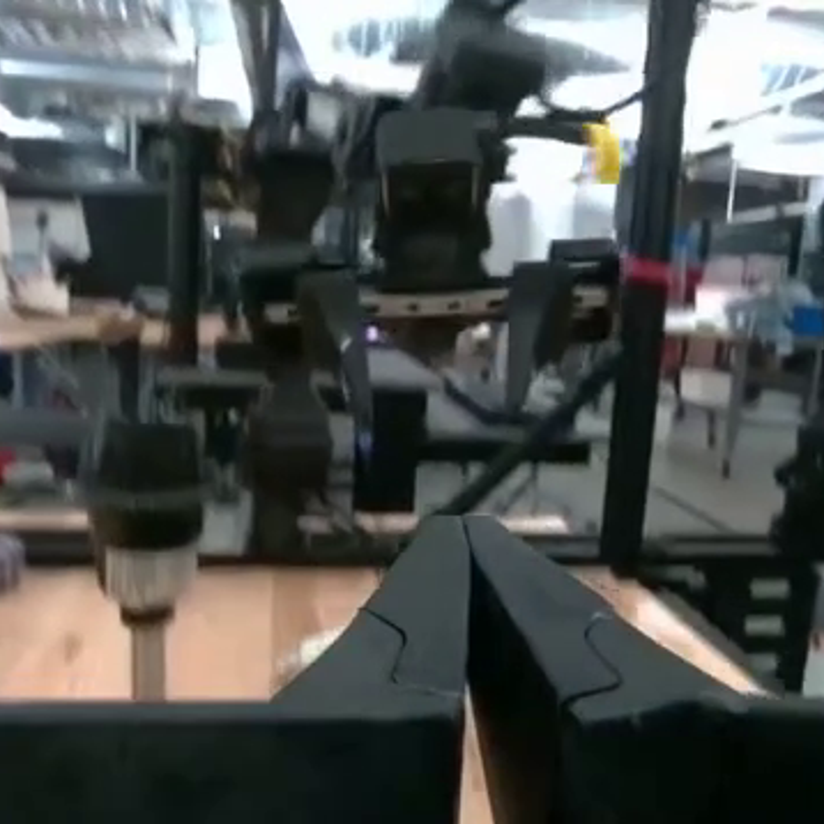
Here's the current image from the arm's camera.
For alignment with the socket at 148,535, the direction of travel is left.
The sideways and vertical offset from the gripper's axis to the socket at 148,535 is 0.09m to the left and 0.06m down.
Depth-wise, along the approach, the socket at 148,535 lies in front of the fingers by 0.12m.
